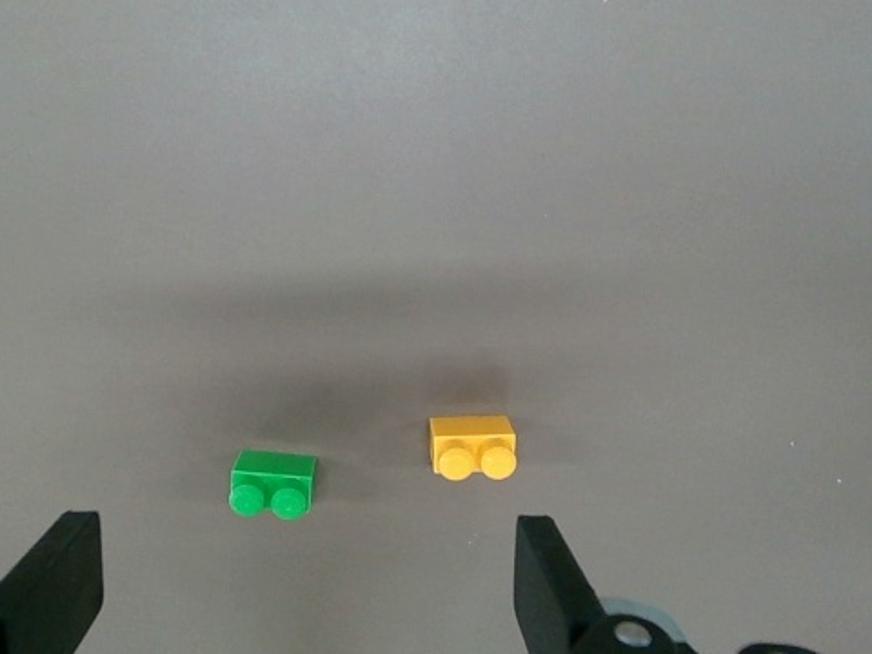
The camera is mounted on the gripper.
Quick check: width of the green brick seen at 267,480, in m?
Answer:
0.062
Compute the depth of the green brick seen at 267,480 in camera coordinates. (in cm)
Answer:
53.6
